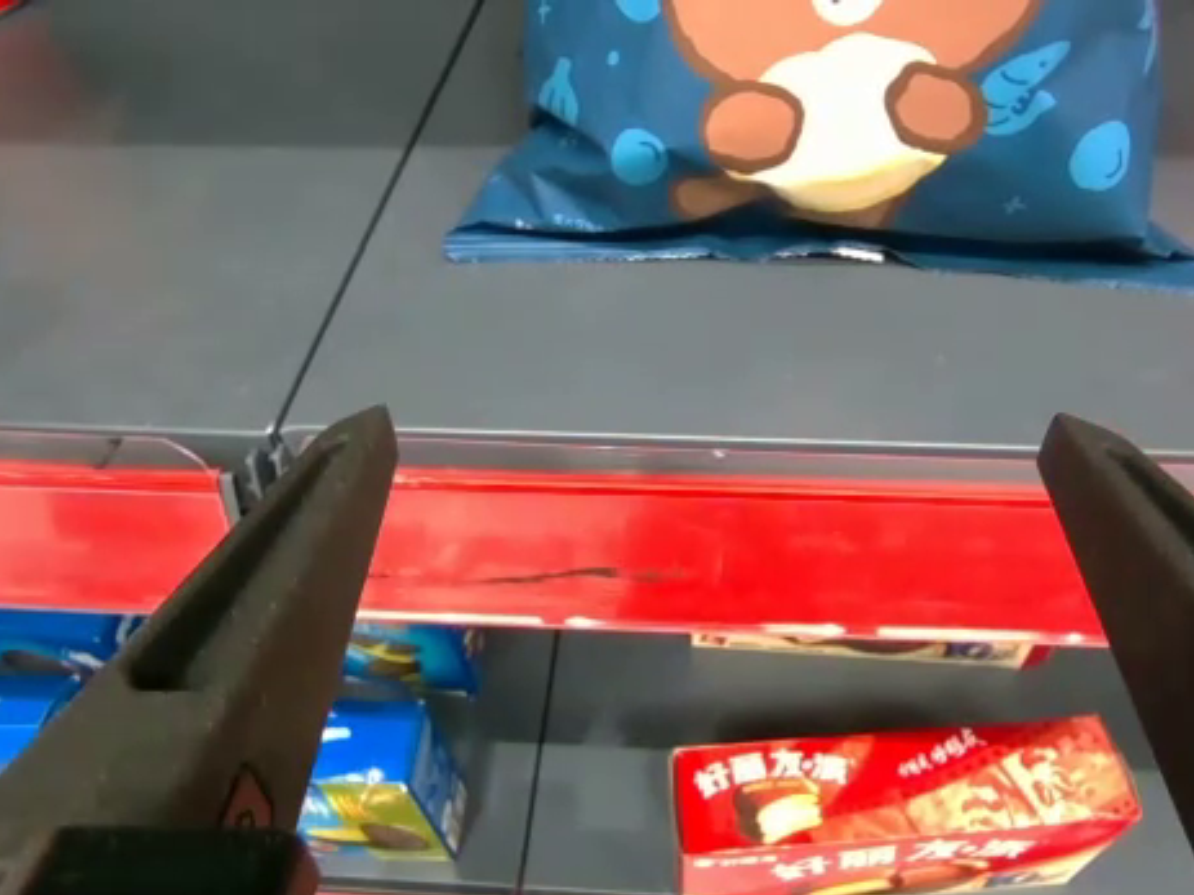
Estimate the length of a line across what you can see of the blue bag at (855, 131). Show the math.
Actual span ≈ 15.9 cm
Endpoints: (534, 119), (1153, 143)
Span in the image = √((1153 - 534)² + (143 - 119)²) = 619 px
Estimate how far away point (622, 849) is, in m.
0.505
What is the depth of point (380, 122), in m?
0.282
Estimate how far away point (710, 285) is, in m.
0.228
